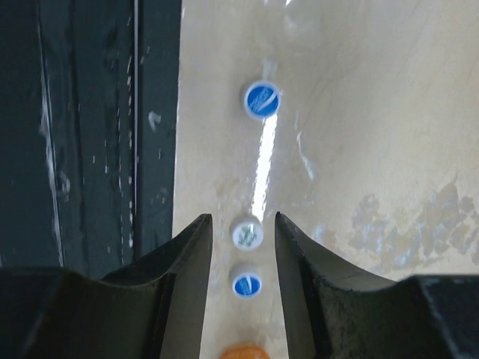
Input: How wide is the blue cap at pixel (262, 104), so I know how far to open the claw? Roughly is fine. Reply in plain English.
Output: About 0.03 m, judging by the image.
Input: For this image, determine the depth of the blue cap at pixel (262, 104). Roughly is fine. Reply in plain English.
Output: Looks like 0.23 m.
